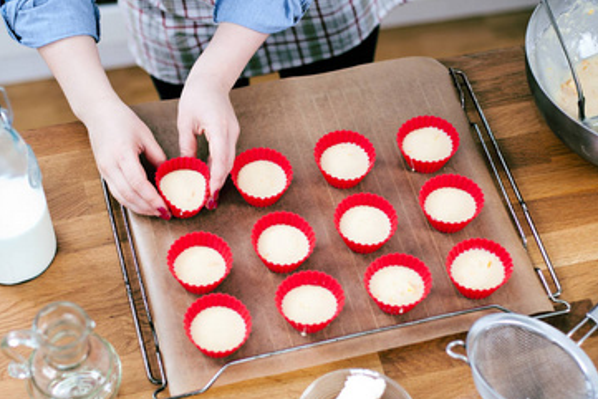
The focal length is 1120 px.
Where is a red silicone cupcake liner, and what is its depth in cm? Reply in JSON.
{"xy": [212, 303], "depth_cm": 119.7}
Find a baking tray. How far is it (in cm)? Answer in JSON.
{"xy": [315, 204], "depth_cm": 128.5}
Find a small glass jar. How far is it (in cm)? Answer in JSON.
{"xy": [65, 365], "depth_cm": 106.5}
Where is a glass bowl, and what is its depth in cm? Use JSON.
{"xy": [328, 394], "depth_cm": 112.9}
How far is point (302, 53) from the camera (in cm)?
142.2
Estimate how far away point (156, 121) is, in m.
1.321
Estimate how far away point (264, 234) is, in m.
1.262
